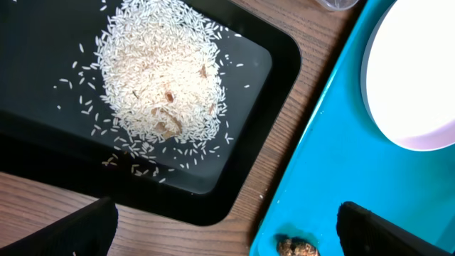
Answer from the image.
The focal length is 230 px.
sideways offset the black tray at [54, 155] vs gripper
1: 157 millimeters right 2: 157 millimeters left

2

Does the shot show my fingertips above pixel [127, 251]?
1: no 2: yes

2

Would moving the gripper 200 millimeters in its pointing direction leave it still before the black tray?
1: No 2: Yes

1

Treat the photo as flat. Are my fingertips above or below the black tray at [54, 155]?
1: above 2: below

2

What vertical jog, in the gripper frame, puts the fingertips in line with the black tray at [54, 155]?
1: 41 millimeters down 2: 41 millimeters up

1

